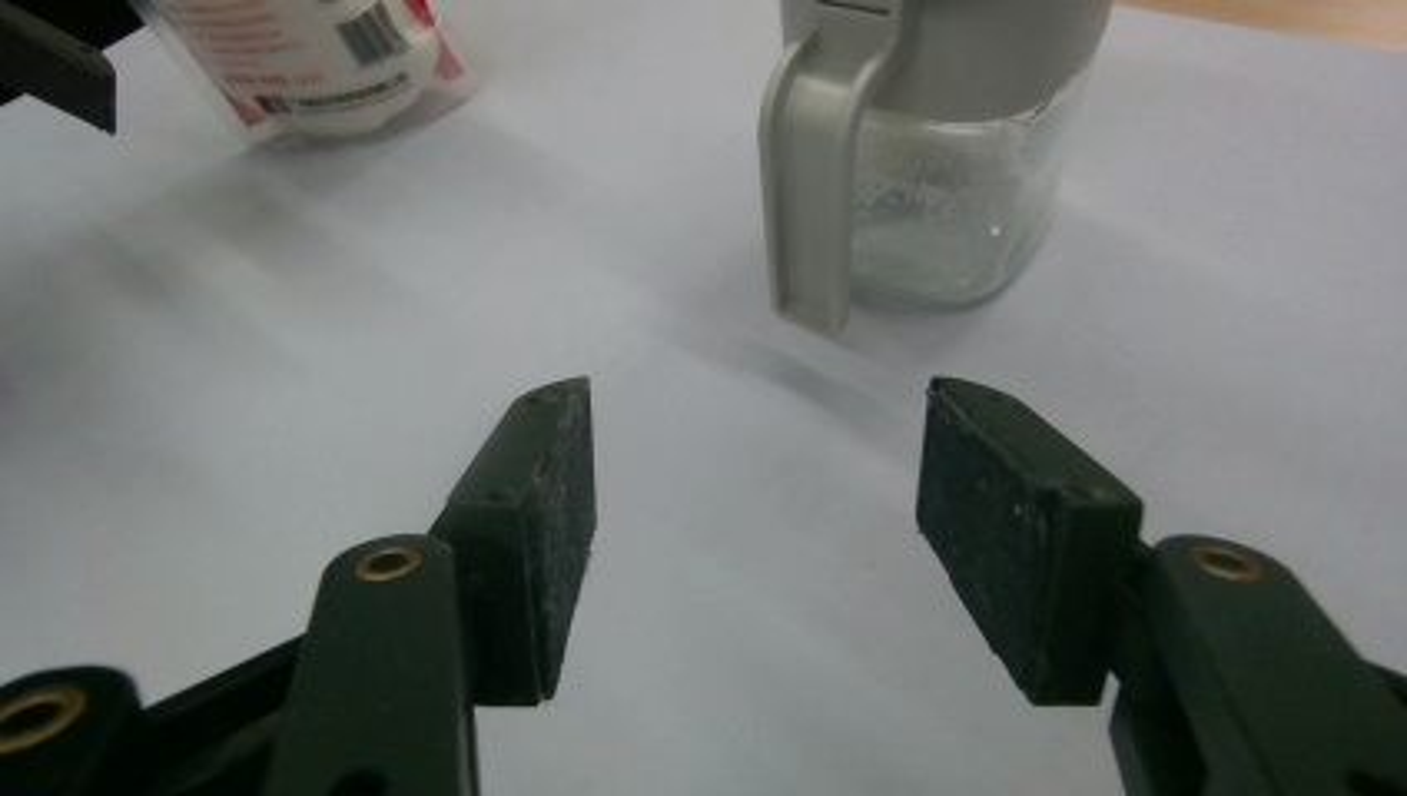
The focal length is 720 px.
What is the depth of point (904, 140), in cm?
18.3
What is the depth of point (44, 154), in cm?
38.9
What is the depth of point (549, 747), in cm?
16.9
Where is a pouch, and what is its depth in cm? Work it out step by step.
Location: (306, 51)
Edge pixels: (194, 71), (466, 71)
Span in pixels = 466 - 194 = 272 px
Physical span ~ 11.5 cm
Depth = focal length * physical span / span in pixels = 720 * 11.5 / 272 = 30.4 cm
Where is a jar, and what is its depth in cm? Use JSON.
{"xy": [940, 164], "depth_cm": 18.6}
